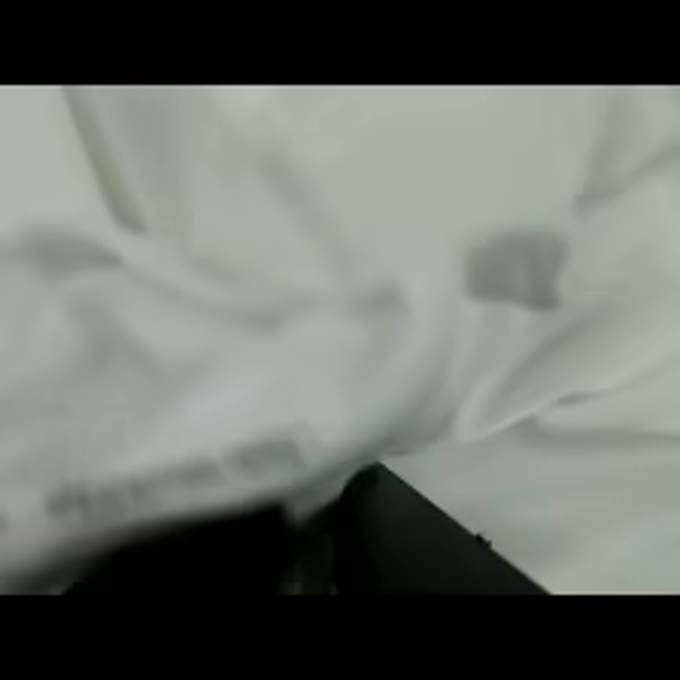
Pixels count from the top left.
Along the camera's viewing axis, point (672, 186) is nineteen centimetres out.
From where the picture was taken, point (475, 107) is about eighteen centimetres away.
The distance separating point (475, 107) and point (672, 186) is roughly six centimetres.
